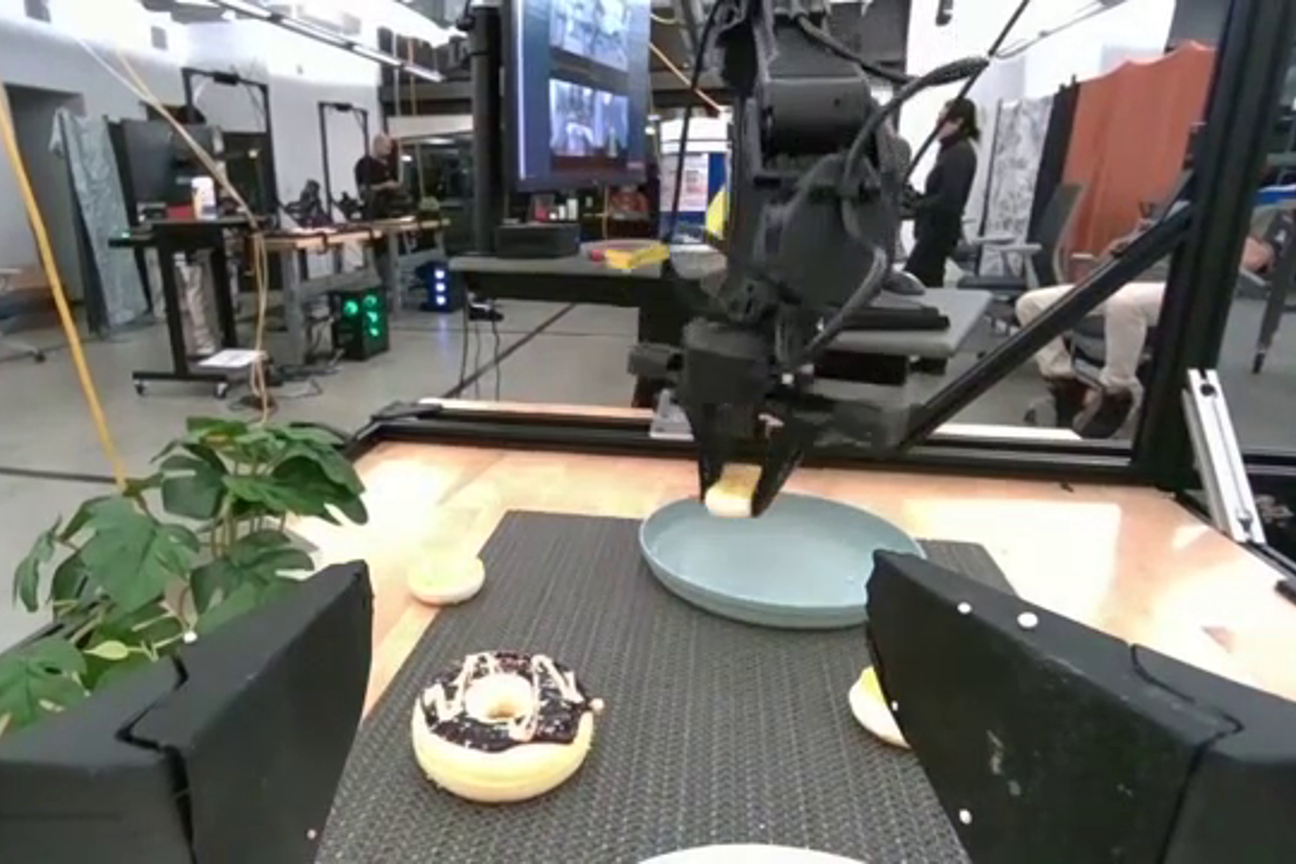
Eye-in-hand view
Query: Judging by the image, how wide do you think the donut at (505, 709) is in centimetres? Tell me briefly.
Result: Maybe 8.2 centimetres.
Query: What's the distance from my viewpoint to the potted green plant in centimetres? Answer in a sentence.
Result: The depth is 36.0 centimetres.
